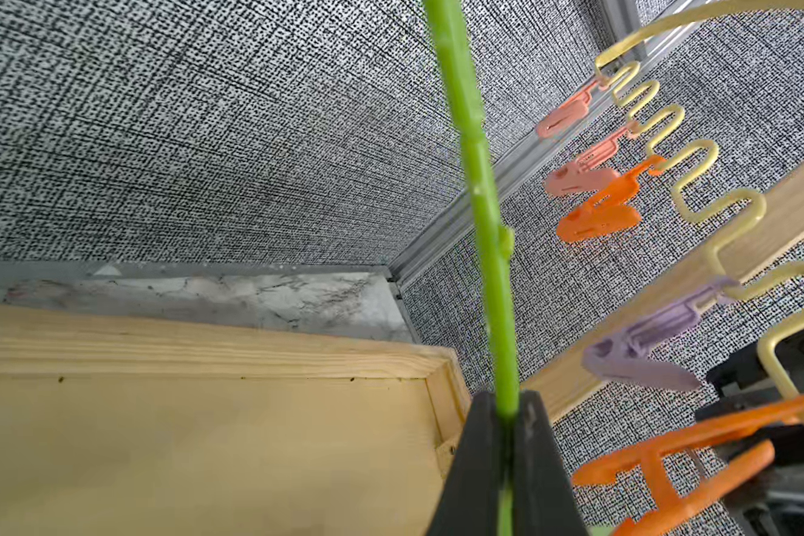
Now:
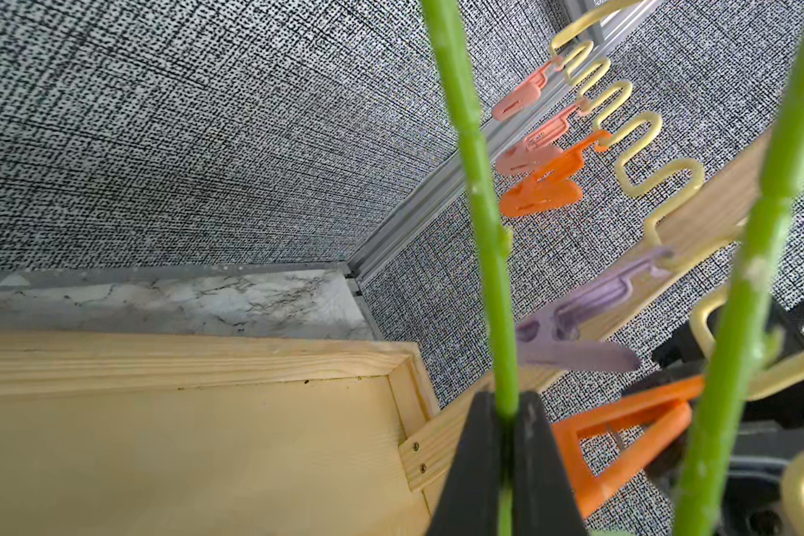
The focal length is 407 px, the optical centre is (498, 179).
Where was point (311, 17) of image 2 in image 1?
[372, 36]
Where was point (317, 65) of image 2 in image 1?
[375, 80]
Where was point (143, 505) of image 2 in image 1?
[211, 483]
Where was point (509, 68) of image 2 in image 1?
[551, 84]
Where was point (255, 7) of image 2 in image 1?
[324, 28]
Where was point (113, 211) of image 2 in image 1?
[191, 211]
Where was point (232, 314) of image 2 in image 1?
[287, 311]
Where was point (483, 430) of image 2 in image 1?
on the gripper
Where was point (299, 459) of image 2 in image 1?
[345, 454]
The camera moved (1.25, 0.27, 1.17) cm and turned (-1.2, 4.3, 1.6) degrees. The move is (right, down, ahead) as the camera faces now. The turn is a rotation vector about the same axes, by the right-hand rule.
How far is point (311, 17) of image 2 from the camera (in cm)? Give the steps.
Match in image 1: (372, 36)
Lens distortion: small, but non-square pixels can throw off triangulation
Depth by eye ~ 31.2 cm
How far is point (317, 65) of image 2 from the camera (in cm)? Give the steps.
Match in image 1: (375, 80)
Lens distortion: small
Without the rotation = (375, 80) rotated by (1.2, -4.3, -1.6) degrees = (337, 72)
Shift in x = 337 - 317 = 20 px
Pixels from centre = 337 - 498 = -161 px
Depth = (focal length * move right - pixels from centre * move ahead) / shift = (407 * 1.25 - (-161) * 1.17) / 20 = (508.75 - (-188.37)) / 20 = 697.12 / 20 = 34.9 cm
